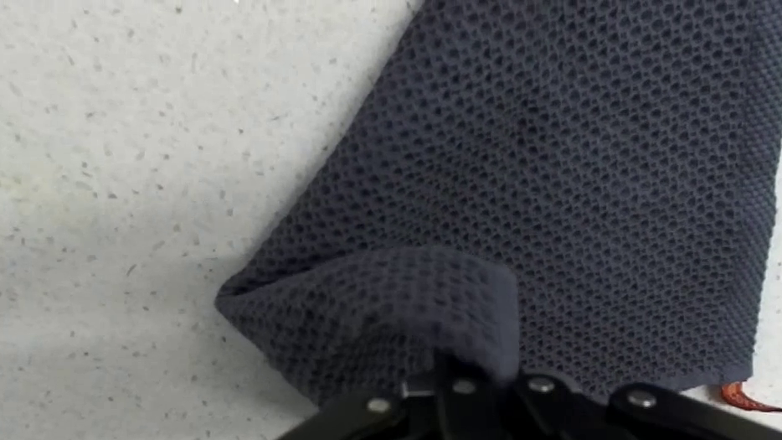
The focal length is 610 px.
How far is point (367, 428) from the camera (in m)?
0.11
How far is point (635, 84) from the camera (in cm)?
22.6
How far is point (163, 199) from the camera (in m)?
0.22
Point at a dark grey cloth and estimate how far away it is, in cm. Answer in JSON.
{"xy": [524, 227], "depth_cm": 24.4}
